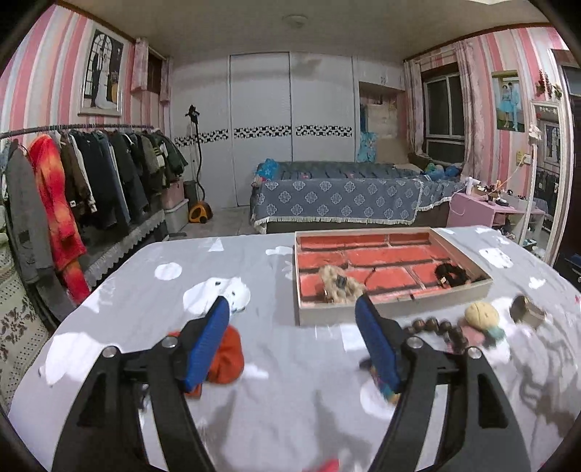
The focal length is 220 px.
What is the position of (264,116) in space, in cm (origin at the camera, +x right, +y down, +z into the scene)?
(-39.6, -187.7, 305.4)

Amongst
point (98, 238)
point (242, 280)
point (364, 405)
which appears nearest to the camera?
point (364, 405)

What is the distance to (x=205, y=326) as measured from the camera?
0.083 meters

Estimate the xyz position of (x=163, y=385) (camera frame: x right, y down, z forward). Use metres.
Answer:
(-0.038, 0.043, 0.047)

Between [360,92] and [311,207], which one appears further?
[360,92]

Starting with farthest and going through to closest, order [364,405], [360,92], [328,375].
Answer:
[360,92]
[328,375]
[364,405]

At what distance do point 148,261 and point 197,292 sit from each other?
0.596 feet

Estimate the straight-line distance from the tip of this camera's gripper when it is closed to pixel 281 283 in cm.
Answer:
23.7

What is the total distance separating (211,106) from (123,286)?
136.39 inches

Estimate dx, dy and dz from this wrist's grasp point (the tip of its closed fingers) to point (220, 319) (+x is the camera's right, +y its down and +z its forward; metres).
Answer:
(-0.034, 0.005, -0.031)

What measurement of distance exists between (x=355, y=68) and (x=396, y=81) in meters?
0.778

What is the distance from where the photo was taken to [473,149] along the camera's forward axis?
5.670 ft

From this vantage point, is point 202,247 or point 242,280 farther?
point 202,247

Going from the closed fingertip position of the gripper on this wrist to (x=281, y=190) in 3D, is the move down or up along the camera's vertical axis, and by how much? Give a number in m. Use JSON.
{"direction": "up", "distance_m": 0.357}

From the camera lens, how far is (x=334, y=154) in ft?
11.083

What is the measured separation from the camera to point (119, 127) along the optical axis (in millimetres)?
1424

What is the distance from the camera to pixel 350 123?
10.436 feet

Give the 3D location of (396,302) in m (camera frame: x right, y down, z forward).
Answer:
(0.135, 0.082, 0.255)

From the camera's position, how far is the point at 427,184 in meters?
1.571

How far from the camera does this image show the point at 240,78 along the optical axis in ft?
9.025

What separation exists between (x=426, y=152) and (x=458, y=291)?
3.736 metres

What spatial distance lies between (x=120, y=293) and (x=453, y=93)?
376.4 centimetres

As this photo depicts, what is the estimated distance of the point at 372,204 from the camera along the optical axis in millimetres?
1578

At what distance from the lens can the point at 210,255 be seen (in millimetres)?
452

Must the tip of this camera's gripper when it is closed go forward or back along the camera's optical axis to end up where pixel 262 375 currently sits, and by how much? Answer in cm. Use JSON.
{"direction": "forward", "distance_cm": 7.2}

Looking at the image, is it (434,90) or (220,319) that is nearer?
(220,319)

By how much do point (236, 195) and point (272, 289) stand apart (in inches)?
131.30
